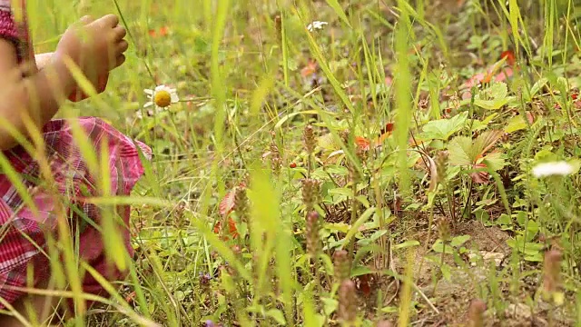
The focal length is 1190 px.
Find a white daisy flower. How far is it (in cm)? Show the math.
Position in the image: (552, 169)
Edges: (533, 171), (574, 168)
Size in pixels = sqrt((574 - 533)^2 + (171 - 168)^2) = 41 px
True size: about 3.0 cm
Distance = focal length * true size / size in pixels = 1190 * 3.0 / 41 = 87.1 cm
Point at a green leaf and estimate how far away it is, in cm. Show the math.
Position in the image: (443, 127)
Edges: (418, 138), (467, 118)
Size in pixels = sqrt((467 - 418)^2 + (138 - 118)^2) = 53 px
True size: about 4.8 cm
Distance = focal length * true size / size in pixels = 1190 * 4.8 / 53 = 107.8 cm
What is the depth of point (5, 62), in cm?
96.3
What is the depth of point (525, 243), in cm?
95.8
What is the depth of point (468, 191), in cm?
109.5
